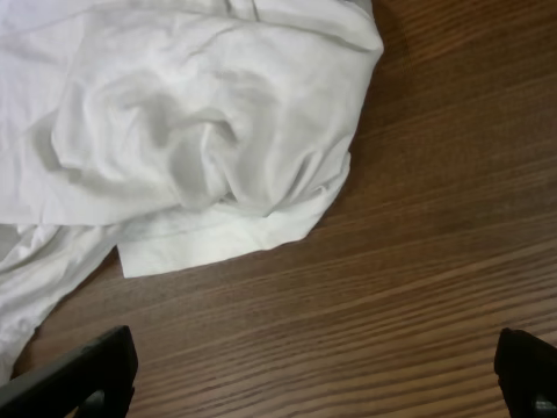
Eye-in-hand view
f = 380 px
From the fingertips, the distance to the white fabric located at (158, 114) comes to 194 millimetres.
